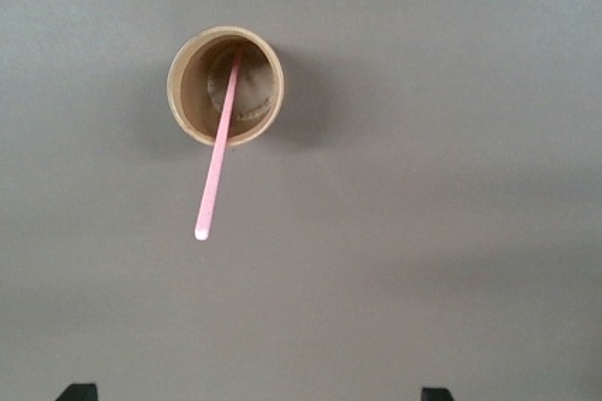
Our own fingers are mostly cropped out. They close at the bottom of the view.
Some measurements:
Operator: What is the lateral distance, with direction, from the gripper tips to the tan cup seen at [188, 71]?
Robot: 7 centimeters to the left
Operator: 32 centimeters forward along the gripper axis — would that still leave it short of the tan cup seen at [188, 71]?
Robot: No
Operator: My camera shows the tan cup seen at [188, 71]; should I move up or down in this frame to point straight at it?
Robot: Up
